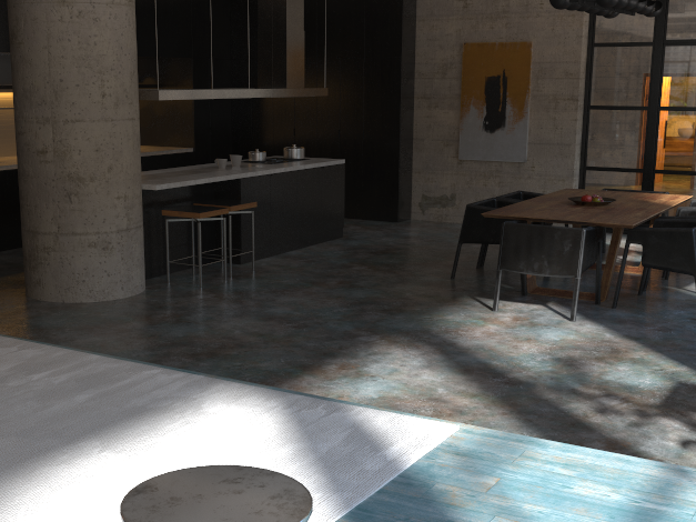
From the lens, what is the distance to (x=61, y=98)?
8.13m

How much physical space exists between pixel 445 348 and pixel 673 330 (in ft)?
6.27

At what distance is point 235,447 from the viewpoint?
3.90 metres

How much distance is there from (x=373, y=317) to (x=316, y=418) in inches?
151

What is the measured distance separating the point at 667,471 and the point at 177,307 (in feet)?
17.5

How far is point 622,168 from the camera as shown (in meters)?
12.5

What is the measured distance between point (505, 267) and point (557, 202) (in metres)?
1.50

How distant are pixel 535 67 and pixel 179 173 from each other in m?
5.04

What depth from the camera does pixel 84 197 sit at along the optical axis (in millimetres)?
8304

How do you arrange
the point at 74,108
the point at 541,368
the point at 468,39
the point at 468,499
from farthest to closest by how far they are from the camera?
the point at 468,39 → the point at 74,108 → the point at 541,368 → the point at 468,499

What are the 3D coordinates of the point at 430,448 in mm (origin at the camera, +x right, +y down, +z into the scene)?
(328, 748, 3924)

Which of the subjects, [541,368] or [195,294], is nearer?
[541,368]

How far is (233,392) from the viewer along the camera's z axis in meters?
4.59

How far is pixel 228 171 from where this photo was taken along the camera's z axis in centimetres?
1032

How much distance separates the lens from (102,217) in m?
8.40

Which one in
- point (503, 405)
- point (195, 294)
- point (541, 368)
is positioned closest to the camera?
point (503, 405)

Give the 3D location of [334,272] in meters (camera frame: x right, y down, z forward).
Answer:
(-0.14, 0.12, 9.90)

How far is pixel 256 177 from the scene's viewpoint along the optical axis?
34.0 feet

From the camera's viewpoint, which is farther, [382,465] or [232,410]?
[232,410]

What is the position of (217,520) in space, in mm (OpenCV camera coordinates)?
(-294, 582, 2174)

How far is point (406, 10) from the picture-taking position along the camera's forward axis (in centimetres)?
1301

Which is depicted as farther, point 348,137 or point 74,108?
point 348,137

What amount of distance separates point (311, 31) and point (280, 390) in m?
9.71
